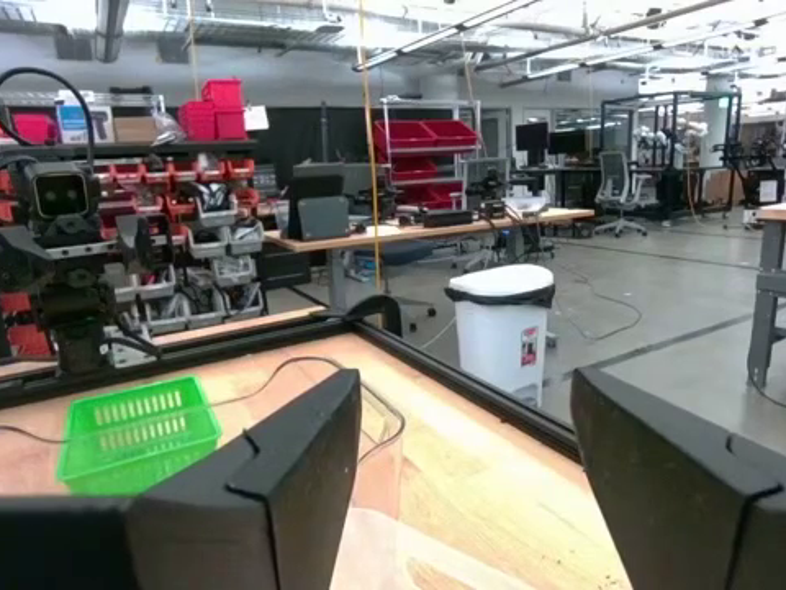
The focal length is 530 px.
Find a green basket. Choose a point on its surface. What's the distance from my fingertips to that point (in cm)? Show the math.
Where the fingertips would meet: pixel (465, 388), depth: about 10.9 cm
Green basket: pixel (143, 431), depth: about 51.4 cm
Forward = object depth - fingertip depth = 51.4 - 10.9 = 40.5 cm
Right of the fingertips: about -27.4 cm
Down from the fingertips: about 11.2 cm
Total distance = sqrt(forward^2 + right^2 + down^2) = sqrt(40.5^2 + (-27.4)^2 + 11.2^2) = 50.2 cm
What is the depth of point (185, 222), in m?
2.17
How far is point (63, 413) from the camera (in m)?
0.60
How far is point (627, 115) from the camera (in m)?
5.36
